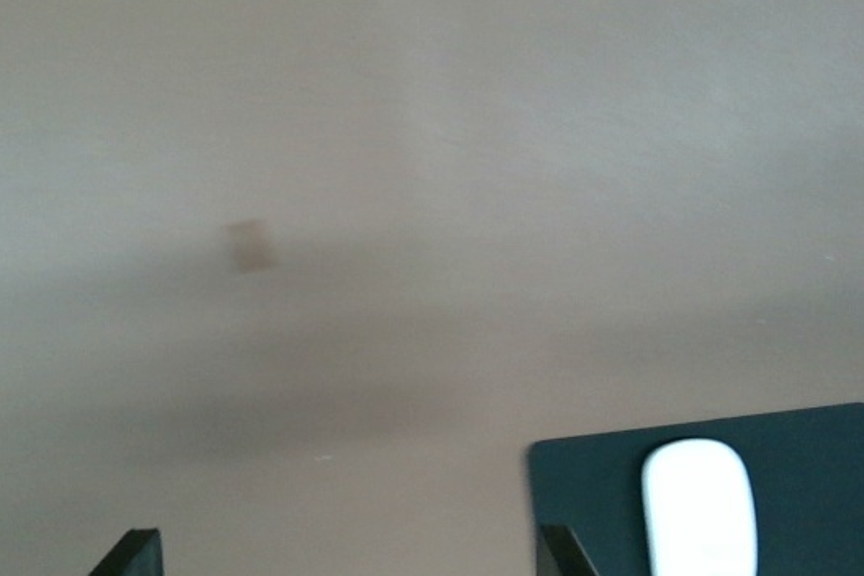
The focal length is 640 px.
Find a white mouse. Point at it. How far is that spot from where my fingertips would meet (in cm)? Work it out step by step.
Where the fingertips would meet: pixel (353, 538), depth ≈ 16.4 cm
White mouse: pixel (699, 503), depth ≈ 37.0 cm
Forward = object depth − fingertip depth = 37.0 − 16.4 = 20.6 cm
Right of the fingertips ≈ 19.0 cm
Down from the fingertips ≈ 5.8 cm
Straight-line distance = √(forward² + right² + down²) = √(20.6² + 19.0² + 5.8²) = 28.6 cm
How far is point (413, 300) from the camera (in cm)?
37.2
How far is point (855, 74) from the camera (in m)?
0.338
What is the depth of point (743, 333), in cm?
36.6
